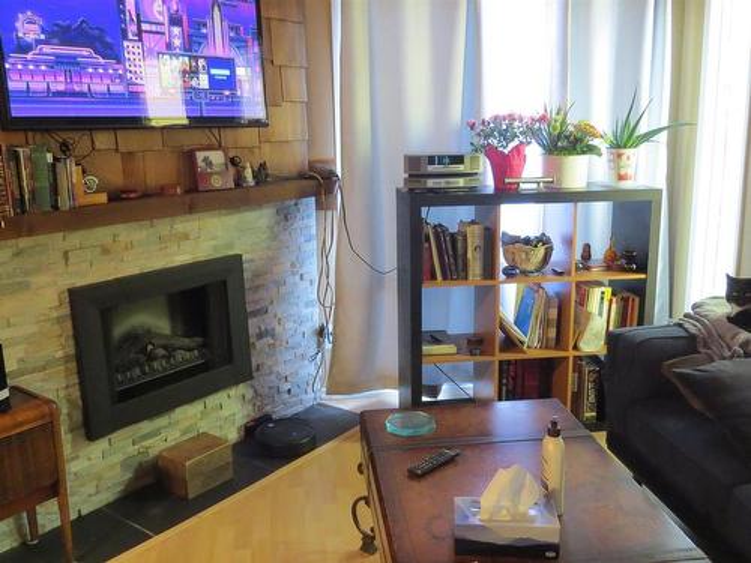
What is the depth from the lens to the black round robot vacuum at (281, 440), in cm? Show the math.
Opposite edges: (255, 443), (316, 434)
Real size parallel to the image plane: about 25.6 cm
Size in pixels = sqrt((316 - 255)^2 + (443 - 434)^2) = 62 px
Focal length: about 700 px
Distance from the camera = focal length * real size / size in pixels = 700 * 25.6 / 62 = 289.0 cm
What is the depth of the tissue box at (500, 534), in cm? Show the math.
Opposite edges: (453, 526), (560, 528)
Real size parallel to the image plane: about 21.9 cm
Size in pixels = sqrt((560 - 453)^2 + (528 - 526)^2) = 107 px
Distance from the camera = focal length * real size / size in pixels = 700 * 21.9 / 107 = 143.3 cm
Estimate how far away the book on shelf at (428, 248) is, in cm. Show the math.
Opposite edges: (427, 223), (427, 281)
Real size parallel to the image plane: about 24.0 cm
Size in pixels = 281 - 223 = 58 px
Distance from the camera = focal length * real size / size in pixels = 700 * 24.0 / 58 = 289.7 cm
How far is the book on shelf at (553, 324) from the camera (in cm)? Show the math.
Opposite edges: (553, 295), (551, 348)
Real size parallel to the image plane: about 23.2 cm
Size in pixels = sqrt((553 - 551)^2 + (348 - 295)^2) = 53 px
Distance from the camera = focal length * real size / size in pixels = 700 * 23.2 / 53 = 306.4 cm
